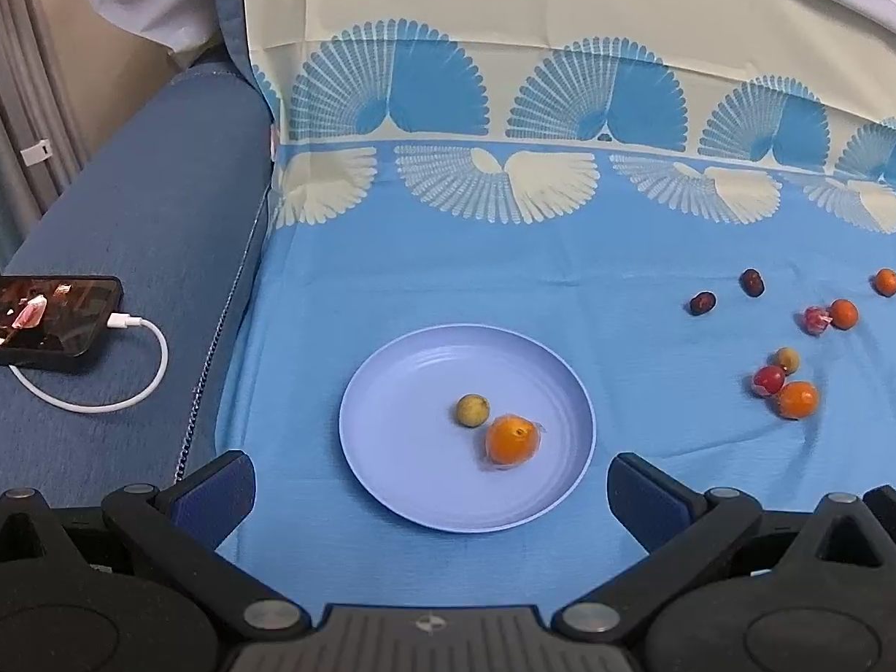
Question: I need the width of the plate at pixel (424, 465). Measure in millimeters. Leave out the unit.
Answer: 199

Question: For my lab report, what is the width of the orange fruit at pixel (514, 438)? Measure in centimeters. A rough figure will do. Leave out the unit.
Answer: 4

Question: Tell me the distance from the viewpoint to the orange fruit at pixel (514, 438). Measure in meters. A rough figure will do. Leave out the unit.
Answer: 0.39

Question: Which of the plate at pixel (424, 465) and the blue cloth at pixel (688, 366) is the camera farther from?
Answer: blue cloth

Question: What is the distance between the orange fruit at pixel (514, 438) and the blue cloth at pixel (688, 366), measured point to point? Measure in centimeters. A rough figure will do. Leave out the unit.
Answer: 21

